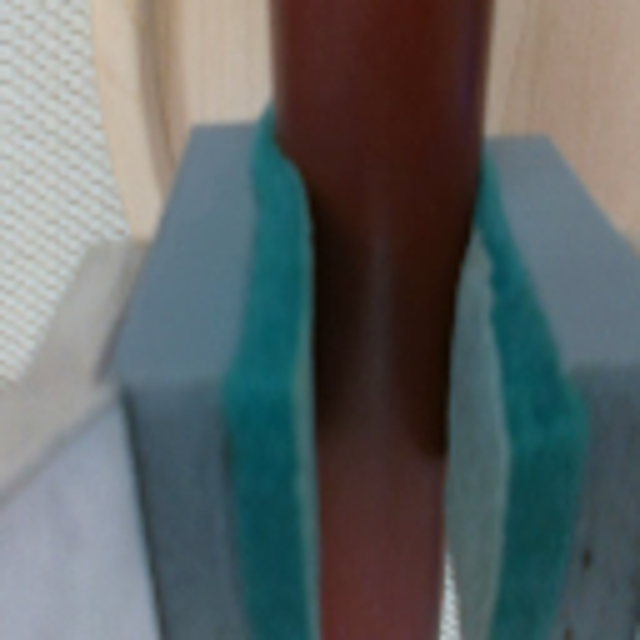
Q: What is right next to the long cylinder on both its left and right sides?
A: The padded jaws of the gripper are next to the cylinder on both sides.
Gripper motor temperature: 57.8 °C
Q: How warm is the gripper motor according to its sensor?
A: 57.8 °C
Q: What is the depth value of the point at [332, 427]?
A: 8.2 cm
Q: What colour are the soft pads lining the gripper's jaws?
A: The soft pads are mostly teal green.
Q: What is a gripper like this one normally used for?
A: It is normally used for grasping and holding objects.
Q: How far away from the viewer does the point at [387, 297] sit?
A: 7.6 cm
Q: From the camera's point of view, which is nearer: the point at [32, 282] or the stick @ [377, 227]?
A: The stick @ [377, 227]
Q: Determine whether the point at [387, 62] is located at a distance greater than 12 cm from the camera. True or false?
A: False
